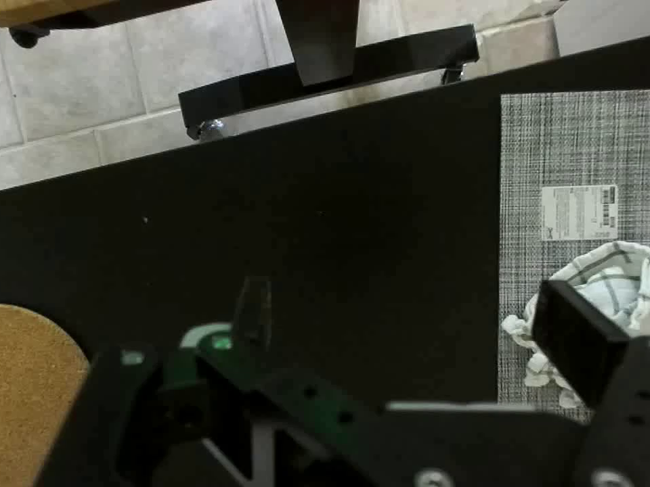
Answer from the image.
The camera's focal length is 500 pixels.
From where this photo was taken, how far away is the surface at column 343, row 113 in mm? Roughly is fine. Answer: 417
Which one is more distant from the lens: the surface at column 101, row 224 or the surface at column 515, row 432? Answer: surface at column 101, row 224
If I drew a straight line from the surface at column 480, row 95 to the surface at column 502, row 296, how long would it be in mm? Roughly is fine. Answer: 167
